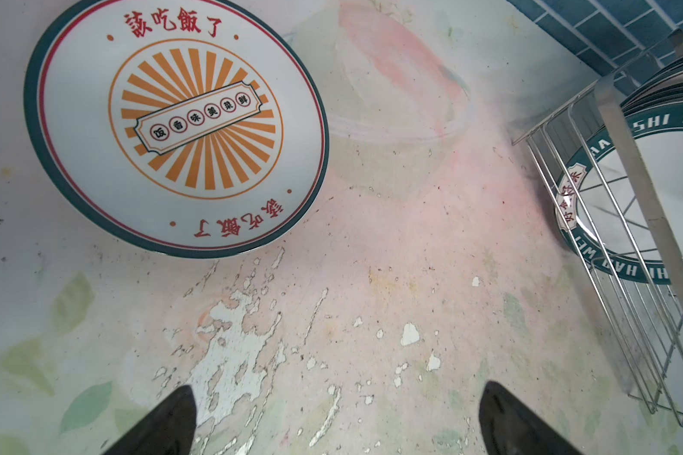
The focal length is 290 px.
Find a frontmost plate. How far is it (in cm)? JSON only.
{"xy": [176, 119], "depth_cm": 20.5}
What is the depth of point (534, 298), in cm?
34.4
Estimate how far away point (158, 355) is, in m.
0.179
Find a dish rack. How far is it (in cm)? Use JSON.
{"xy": [650, 313], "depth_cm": 46.4}
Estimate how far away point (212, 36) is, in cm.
22.2
